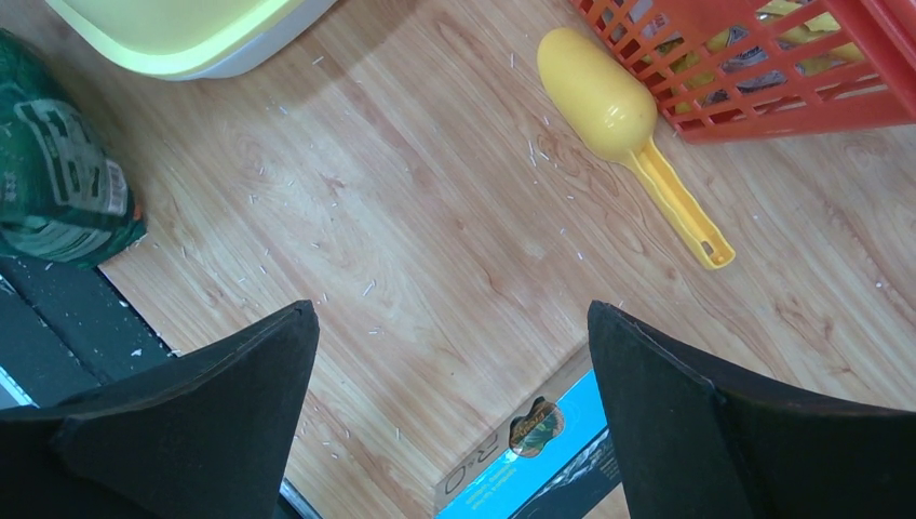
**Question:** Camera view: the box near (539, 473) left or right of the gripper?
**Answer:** Right.

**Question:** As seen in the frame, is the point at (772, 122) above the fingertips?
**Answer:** Yes.

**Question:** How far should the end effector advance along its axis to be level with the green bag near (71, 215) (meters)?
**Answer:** 0.150 m.

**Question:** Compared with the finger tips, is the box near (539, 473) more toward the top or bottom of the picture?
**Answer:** Bottom.

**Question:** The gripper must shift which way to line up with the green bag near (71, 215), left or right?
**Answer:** Left.

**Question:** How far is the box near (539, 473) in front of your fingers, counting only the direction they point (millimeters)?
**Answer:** 17 mm.

